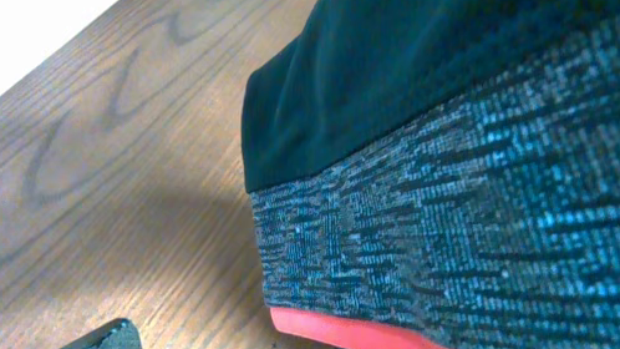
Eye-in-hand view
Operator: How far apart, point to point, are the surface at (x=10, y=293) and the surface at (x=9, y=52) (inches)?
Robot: 9.3
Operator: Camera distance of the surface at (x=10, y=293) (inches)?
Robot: 13.7
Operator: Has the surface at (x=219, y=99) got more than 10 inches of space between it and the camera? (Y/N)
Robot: Y
